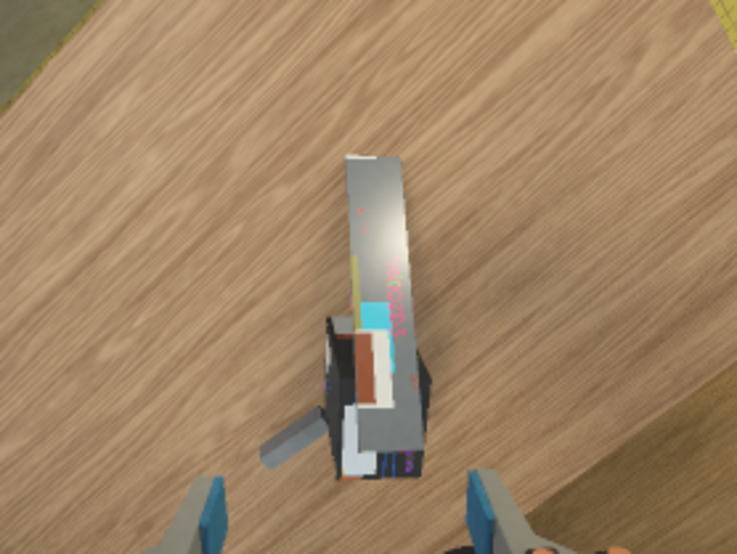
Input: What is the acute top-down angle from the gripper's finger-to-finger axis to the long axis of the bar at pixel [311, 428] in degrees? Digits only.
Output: 35
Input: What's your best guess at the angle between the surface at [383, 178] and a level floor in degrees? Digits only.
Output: 41
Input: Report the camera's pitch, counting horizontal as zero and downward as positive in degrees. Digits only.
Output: 70
